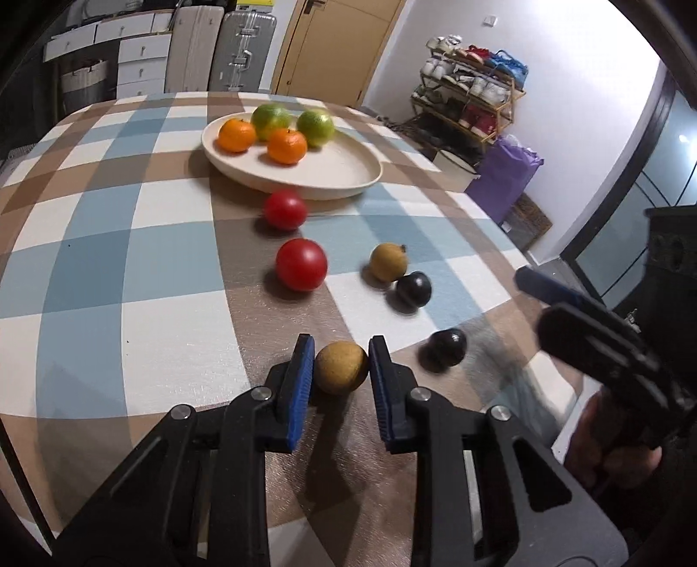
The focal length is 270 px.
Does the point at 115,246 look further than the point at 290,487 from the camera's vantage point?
Yes

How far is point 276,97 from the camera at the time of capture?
0.572 metres

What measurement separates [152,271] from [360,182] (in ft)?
0.855

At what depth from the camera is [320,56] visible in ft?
6.811

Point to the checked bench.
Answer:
(131,271)

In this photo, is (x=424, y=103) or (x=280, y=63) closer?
(x=424, y=103)

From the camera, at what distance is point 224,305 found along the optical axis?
171mm

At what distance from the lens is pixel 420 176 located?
18.36 inches

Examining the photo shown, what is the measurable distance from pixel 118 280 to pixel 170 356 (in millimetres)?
76

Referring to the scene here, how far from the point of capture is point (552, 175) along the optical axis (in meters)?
1.322

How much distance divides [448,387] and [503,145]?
1724mm

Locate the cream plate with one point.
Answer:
(340,186)

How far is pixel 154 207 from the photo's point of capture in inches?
8.05

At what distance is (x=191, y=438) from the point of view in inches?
2.15

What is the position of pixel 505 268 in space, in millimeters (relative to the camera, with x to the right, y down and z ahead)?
(250, -7, 351)

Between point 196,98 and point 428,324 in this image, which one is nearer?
point 428,324

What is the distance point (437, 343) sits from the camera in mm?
190

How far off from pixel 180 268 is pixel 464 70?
7.239ft

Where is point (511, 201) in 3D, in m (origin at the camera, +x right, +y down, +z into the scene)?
(1.119, -0.473, 1.457)
